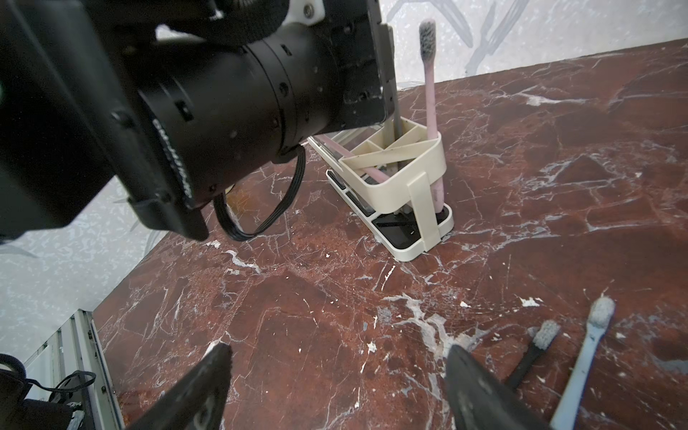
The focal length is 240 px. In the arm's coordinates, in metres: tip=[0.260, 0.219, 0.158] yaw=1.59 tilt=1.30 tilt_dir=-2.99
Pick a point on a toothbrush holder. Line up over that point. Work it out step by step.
Toothbrush holder: pixel (402, 175)
Going straight down, the gripper lands at: (417, 421)
Offset right in the image ≈ 0.043 m, after correcting for the viewing angle (in raw pixels, the point is left of the landing spot)
Offset up in the image ≈ 0.138 m
Image right, in the arm's axes = (cos(yaw), sin(yaw)) = (cos(1.59), sin(1.59)) = (-0.019, 1.000)
Image up, in the arm's axes = (-sin(yaw), cos(yaw)) = (-1.000, -0.019)
Move = offset right × image right + offset up × image up = 0.043 × (-0.019, 1.000) + 0.138 × (-1.000, -0.019) = (-0.139, 0.040) m
Goal = tip + move = (0.260, 0.219) + (-0.139, 0.040) = (0.121, 0.259) m
Length of the move = √((-0.139)² + 0.040²) = 0.145 m
Lined up before moving (within 0.02 m)? 0.145 ≥ 0.02, so no
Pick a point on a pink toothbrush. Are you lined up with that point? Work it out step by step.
Pink toothbrush: pixel (430, 93)
Going straight down, the gripper lands at: (417, 421)
Offset right in the image ≈ 0.079 m
Offset up in the image ≈ 0.163 m
Image right, in the arm's axes = (cos(yaw), sin(yaw)) = (cos(1.59), sin(1.59)) = (-0.019, 1.000)
Image up, in the arm's axes = (-sin(yaw), cos(yaw)) = (-1.000, -0.019)
Move = offset right × image right + offset up × image up = 0.079 × (-0.019, 1.000) + 0.163 × (-1.000, -0.019) = (-0.165, 0.076) m
Goal = tip + move = (0.260, 0.219) + (-0.165, 0.076) = (0.095, 0.295) m
Length of the move = √((-0.165)² + 0.076²) = 0.182 m
Lined up (within 0.02 m)? 0.182 ≥ 0.02, so no
